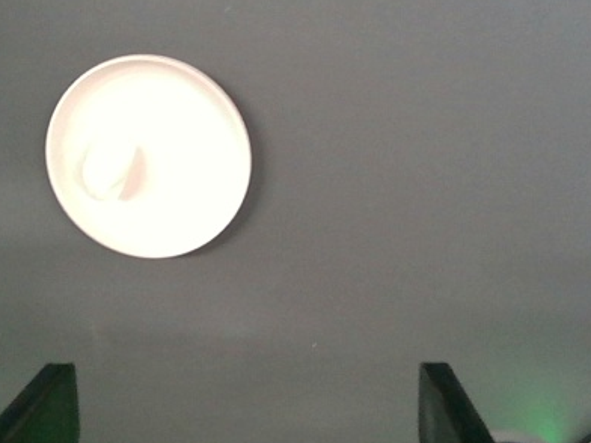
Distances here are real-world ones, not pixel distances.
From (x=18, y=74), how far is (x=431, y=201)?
426 mm

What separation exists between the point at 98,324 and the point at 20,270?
101 mm

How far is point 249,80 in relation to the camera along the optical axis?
0.551 meters

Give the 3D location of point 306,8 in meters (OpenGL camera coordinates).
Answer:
(0.010, 0.198, -0.529)

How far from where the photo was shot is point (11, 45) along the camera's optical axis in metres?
0.541

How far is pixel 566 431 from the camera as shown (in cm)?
66.8

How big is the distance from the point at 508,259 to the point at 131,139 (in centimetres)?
39.7

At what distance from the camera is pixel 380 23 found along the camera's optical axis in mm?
533

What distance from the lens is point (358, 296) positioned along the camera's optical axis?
620 mm

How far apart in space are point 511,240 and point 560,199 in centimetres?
6.1

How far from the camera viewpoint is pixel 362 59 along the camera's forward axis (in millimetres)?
544

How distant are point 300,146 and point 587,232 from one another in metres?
0.302

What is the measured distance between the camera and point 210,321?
2.071 feet

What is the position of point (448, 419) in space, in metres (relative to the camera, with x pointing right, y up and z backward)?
(0.032, -0.041, -0.125)

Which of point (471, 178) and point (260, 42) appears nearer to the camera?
point (260, 42)

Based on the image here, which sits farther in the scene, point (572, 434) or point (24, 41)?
point (572, 434)

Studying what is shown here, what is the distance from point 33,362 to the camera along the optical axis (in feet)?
2.130

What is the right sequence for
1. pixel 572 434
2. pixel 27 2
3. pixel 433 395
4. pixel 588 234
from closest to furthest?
pixel 433 395
pixel 27 2
pixel 588 234
pixel 572 434

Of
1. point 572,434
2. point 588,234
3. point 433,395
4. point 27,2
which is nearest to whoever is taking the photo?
point 433,395

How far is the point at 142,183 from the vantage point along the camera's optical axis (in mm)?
574

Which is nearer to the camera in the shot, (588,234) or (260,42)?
(260,42)

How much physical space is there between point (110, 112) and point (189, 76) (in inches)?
3.37

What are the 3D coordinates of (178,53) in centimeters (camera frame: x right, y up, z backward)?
(-11.2, 16.1, -54.4)
